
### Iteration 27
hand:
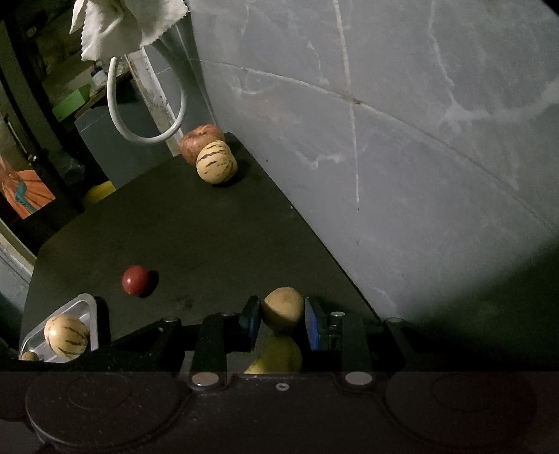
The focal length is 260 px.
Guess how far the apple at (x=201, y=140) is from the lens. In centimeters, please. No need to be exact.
32 cm
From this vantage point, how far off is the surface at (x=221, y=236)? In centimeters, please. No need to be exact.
27 cm
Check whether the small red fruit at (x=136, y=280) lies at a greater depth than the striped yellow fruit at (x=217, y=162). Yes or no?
No
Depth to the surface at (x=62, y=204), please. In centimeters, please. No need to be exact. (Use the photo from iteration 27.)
113 cm

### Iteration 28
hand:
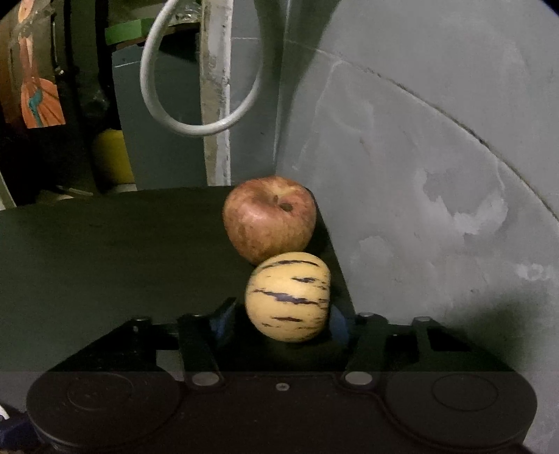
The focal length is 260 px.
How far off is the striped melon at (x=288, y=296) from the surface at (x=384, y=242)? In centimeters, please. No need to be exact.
6 cm
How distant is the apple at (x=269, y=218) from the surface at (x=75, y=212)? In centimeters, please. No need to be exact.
22 cm
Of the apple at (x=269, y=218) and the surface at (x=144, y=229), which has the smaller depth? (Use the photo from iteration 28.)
The apple at (x=269, y=218)
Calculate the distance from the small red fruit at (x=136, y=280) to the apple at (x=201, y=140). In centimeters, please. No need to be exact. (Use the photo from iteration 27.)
20 cm

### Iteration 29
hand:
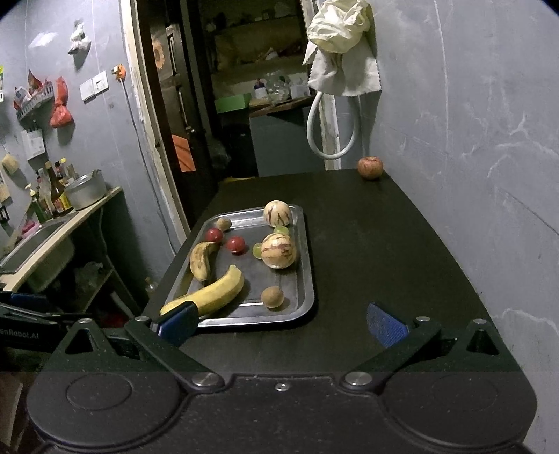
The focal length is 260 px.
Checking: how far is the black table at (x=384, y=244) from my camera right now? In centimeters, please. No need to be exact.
40 cm
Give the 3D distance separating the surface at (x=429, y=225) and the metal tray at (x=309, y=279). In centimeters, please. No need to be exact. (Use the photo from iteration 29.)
27 cm
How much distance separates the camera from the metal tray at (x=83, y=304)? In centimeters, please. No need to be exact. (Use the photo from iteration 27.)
23 cm
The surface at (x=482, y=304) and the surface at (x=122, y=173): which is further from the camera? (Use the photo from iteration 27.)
The surface at (x=122, y=173)
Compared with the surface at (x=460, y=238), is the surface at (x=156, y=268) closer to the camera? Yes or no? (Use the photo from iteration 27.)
No
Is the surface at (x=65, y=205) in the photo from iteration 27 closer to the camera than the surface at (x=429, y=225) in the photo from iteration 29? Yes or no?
No
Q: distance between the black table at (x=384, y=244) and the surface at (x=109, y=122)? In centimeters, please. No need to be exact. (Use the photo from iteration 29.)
118 cm
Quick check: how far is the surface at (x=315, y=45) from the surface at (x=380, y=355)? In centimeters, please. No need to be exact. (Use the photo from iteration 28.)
28 cm
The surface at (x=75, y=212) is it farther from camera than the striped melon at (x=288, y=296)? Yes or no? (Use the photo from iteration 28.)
Yes
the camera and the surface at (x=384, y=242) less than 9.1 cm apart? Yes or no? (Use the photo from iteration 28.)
No
